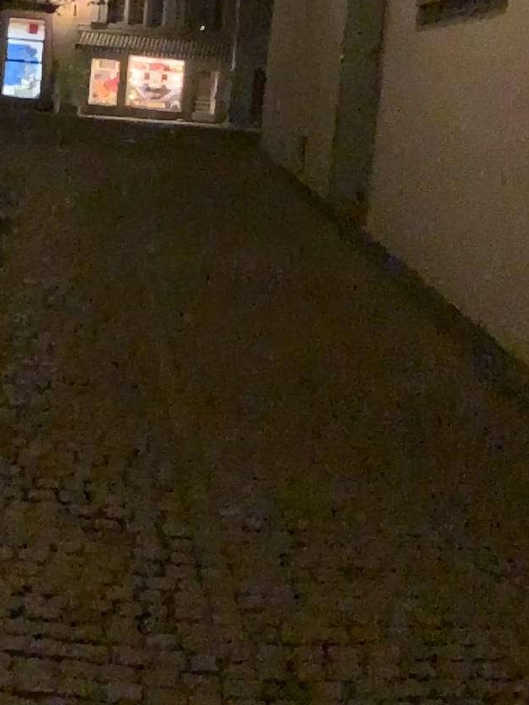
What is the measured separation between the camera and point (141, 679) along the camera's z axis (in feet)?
11.3

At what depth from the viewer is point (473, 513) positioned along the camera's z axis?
185 inches

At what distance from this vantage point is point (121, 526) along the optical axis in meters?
4.39

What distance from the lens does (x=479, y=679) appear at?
143 inches

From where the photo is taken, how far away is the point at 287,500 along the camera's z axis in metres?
4.73

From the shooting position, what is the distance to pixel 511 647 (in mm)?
3826
